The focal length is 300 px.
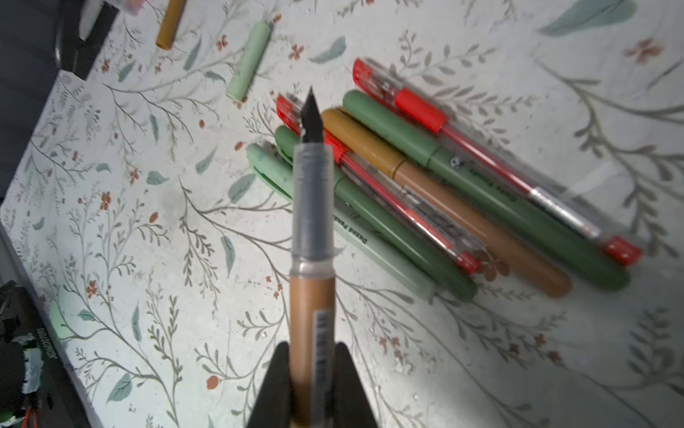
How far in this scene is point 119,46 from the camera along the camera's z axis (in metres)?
0.31

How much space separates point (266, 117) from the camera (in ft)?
0.68

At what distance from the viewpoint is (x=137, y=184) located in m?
0.26

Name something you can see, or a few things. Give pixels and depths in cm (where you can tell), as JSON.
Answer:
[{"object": "brown pen", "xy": [312, 299]}, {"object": "capped pens", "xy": [434, 188], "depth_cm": 14.6}]

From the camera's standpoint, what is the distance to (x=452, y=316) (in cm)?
14.6

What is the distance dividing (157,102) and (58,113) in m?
0.21

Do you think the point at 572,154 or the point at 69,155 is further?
the point at 69,155

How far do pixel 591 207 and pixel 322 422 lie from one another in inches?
5.11

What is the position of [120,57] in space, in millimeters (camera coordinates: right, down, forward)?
(-252, -165, 308)

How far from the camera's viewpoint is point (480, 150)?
14.5 centimetres

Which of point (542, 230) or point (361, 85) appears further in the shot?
point (361, 85)

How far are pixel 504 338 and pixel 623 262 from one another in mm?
50

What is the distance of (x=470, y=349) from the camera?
0.14 meters

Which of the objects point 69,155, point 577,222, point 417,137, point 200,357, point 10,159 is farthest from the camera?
point 10,159

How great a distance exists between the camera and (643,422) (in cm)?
11.8

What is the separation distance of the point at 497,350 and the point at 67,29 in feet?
1.59

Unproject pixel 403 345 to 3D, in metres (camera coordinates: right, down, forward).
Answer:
(0.028, 0.058, 0.152)

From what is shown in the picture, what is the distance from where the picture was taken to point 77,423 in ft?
0.76
